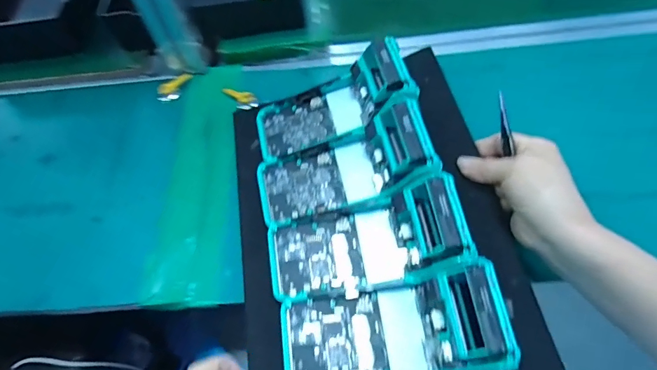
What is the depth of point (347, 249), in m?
0.347
